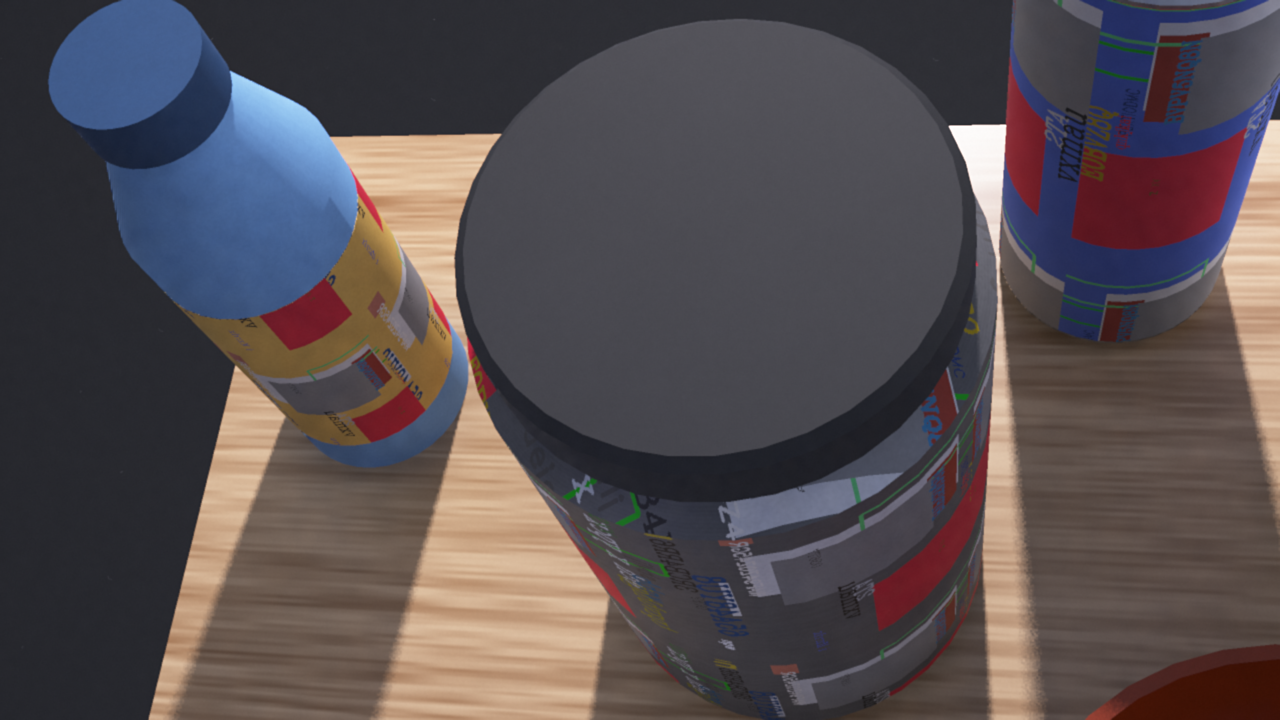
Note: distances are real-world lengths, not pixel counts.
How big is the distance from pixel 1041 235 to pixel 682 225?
0.444ft

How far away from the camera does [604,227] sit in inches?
8.94

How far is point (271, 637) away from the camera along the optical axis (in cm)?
37.0

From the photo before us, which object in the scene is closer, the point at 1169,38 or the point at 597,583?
the point at 1169,38

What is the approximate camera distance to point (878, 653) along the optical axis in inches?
11.64

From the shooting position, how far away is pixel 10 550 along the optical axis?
1.29 meters

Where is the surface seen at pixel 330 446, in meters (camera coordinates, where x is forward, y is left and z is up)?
(0.376, 0.078, -0.022)

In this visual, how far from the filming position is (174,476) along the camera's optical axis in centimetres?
128.8

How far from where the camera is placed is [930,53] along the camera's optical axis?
4.384 ft

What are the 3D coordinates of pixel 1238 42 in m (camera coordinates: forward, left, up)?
(0.258, -0.104, 0.055)

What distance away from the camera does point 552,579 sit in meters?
0.36

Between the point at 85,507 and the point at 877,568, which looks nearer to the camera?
the point at 877,568

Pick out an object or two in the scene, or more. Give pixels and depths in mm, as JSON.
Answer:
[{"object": "jar", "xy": [745, 354], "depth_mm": 213}]

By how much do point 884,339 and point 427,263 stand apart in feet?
0.73

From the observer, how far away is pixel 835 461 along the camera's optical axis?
21.4 centimetres

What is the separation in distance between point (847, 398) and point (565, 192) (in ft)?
0.19

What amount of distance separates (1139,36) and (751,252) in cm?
8.8

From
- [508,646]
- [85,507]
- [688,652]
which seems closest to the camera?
[688,652]
